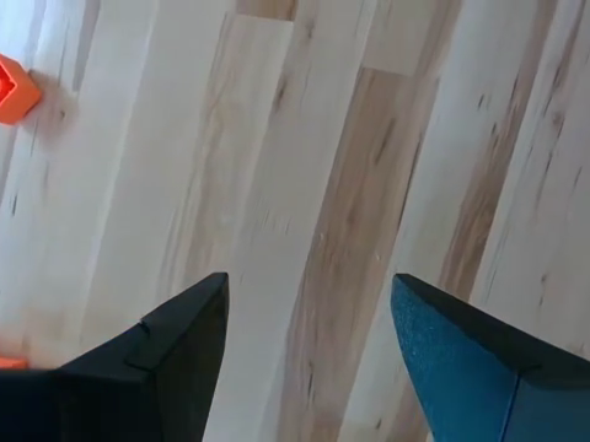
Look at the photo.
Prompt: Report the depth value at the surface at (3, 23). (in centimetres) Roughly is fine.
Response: 27 cm

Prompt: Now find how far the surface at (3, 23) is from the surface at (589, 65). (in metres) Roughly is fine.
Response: 0.36 m

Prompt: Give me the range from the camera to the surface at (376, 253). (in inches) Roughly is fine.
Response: 8 in

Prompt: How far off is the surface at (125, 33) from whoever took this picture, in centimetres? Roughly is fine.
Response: 25 cm

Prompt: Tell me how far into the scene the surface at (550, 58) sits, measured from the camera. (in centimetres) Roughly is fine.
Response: 20 cm

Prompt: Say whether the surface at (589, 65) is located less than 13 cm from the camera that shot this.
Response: no

